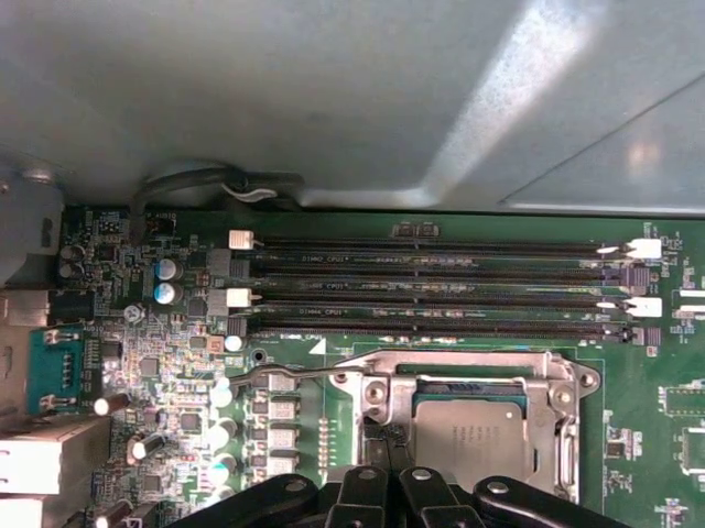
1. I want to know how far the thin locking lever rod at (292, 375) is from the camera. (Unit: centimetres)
It's about 16.3 cm away.
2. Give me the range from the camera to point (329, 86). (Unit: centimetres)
The depth is 7.9 cm.
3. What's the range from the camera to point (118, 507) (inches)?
Depth: 6.4 in.
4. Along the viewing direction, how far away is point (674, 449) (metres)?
I'd say 0.165 m.
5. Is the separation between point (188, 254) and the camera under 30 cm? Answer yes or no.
yes
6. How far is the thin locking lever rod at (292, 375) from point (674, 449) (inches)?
Roughly 5.9 in.
